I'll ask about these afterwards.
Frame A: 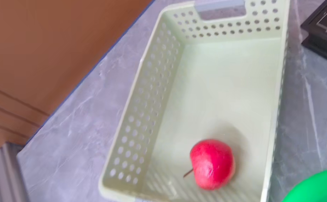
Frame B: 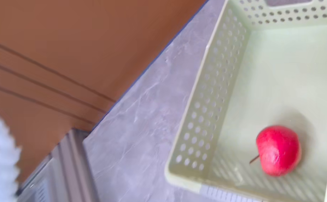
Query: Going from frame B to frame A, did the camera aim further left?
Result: no
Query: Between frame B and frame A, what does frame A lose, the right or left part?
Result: left
